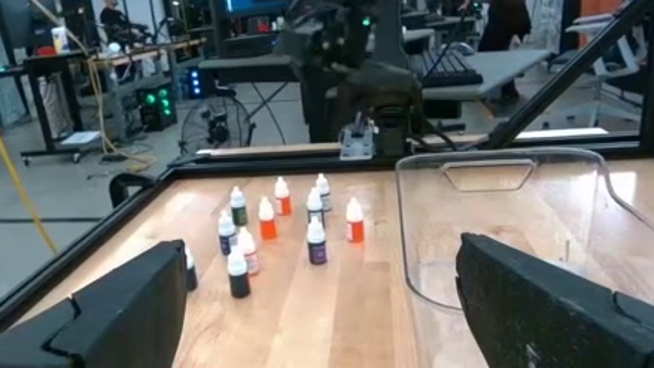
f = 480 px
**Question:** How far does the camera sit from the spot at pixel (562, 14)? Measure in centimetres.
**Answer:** 425.3

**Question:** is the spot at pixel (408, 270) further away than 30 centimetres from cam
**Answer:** Yes

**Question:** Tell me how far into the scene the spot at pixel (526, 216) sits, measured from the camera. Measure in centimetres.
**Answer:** 57.2

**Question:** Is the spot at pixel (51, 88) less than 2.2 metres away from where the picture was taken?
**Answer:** No

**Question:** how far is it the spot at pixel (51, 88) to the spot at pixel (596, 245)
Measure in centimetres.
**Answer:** 409.5

